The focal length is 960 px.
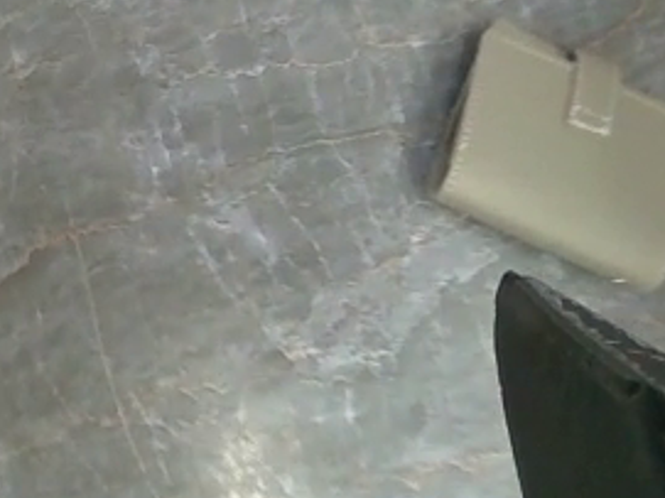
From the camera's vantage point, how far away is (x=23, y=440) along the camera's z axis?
0.313 m

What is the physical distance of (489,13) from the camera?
39.9cm

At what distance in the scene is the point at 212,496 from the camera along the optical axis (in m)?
0.337

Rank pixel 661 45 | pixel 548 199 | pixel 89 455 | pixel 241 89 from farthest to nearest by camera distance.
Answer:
1. pixel 661 45
2. pixel 548 199
3. pixel 241 89
4. pixel 89 455

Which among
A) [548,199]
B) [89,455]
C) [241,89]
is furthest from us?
[548,199]

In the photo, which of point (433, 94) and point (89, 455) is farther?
point (433, 94)

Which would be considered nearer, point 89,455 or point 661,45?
point 89,455

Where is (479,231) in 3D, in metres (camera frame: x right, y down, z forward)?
(0.057, -0.007, 0.388)

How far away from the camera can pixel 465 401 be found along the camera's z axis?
0.379 m

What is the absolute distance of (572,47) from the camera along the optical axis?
1.360ft

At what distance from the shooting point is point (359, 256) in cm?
36.6

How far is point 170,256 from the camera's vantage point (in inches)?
13.28

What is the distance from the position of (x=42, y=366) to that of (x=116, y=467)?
0.042 metres

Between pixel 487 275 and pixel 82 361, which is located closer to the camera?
pixel 82 361

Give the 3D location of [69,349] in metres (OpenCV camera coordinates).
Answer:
(-0.089, 0.034, 0.321)

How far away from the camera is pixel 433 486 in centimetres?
37.1

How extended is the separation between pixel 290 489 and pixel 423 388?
0.063m

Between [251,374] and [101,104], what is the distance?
4.31 inches

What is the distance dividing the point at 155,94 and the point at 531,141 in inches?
5.69

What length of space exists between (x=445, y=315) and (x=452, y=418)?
3.9 cm

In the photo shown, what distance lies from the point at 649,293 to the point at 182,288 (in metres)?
0.201

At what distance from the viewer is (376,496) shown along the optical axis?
0.362m

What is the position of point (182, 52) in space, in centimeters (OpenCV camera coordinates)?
(-5.5, -7.2, 34.5)
